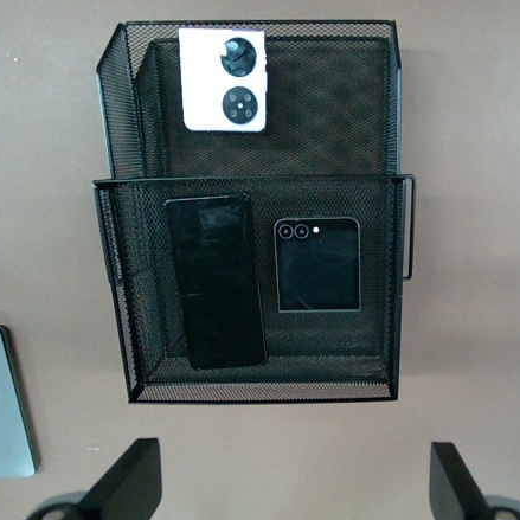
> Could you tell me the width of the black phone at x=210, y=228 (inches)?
2.7 inches
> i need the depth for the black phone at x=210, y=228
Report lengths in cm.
37.8 centimeters
